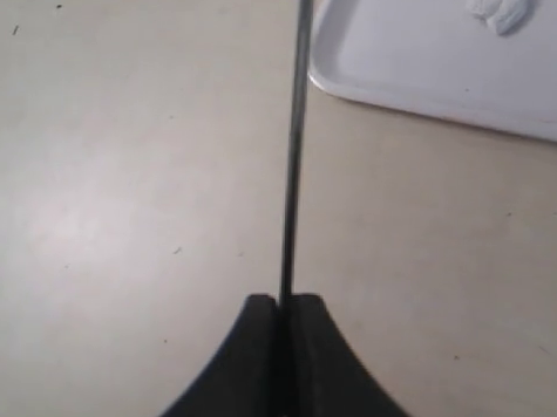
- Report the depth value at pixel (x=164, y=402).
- The depth is 30.8 centimeters.
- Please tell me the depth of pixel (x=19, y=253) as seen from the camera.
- 37.8 centimeters, roughly.
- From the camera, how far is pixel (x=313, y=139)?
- Close to 32.3 centimeters.
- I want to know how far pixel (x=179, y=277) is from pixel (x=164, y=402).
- I get 6.5 centimeters.
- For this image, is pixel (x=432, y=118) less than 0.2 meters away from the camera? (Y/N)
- N
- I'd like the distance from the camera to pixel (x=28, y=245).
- Approximately 37.7 centimeters.
